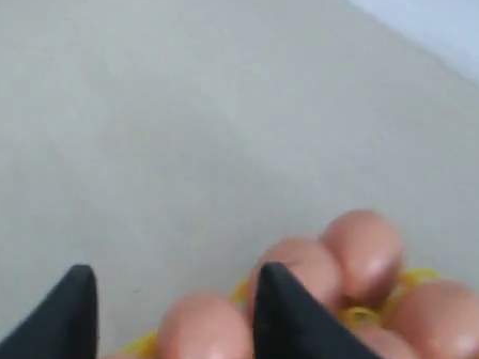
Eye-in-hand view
Is the tray at x=142, y=346 higher or lower than the gripper's aim point in the wrist camera, and by what distance in mm? No need to be exact. Say it as you would aloud.
Answer: eighty-eight millimetres down
How far must the jaws travel forward to reach the level of the tray at x=142, y=346 in mm? No need to be exact. Say it as you would aloud.
Answer: ninety millimetres
do i go right to grab the tray at x=142, y=346?
Answer: no
